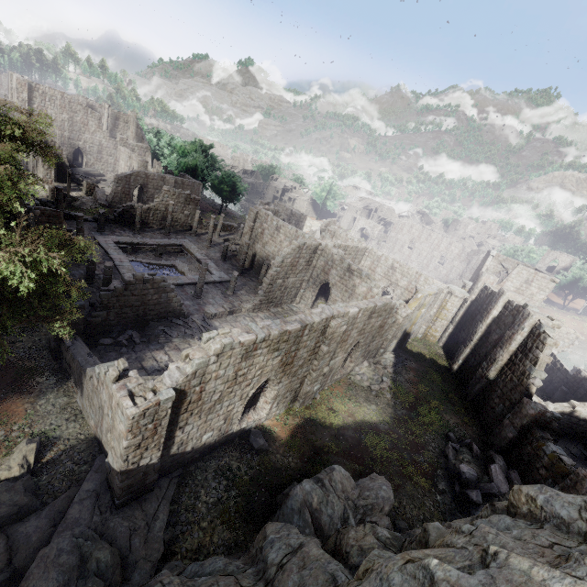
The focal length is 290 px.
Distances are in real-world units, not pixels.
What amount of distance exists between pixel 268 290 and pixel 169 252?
1335cm

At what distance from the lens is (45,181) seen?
39.7 metres

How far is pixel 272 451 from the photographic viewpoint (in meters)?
14.5

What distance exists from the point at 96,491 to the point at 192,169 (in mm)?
58935

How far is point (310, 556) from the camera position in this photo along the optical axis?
24.7 feet

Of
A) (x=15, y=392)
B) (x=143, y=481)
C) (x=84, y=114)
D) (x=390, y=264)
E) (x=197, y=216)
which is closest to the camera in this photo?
(x=143, y=481)

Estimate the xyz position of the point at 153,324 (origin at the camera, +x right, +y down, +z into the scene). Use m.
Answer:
(-9.24, 2.03, 19.39)

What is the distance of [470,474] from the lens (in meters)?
15.3

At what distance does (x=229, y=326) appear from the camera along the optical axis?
23062mm

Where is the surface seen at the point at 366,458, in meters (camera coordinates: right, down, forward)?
(3.91, 8.83, 15.75)

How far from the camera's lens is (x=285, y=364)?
14.0 metres

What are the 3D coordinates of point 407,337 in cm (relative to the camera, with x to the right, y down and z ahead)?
(1080, 421, 2775)

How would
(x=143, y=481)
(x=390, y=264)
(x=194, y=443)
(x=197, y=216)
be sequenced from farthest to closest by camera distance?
(x=197, y=216) > (x=390, y=264) > (x=194, y=443) > (x=143, y=481)

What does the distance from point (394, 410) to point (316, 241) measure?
1565 centimetres

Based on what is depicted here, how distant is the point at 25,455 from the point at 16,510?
2.03 meters

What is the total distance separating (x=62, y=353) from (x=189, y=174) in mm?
51232

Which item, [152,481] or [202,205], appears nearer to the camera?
[152,481]

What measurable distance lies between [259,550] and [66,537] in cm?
622

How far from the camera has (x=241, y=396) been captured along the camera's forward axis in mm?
12875

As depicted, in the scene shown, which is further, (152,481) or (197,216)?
(197,216)

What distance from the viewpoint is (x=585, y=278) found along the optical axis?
61.3 m

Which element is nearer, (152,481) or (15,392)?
(152,481)

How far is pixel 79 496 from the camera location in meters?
10.3
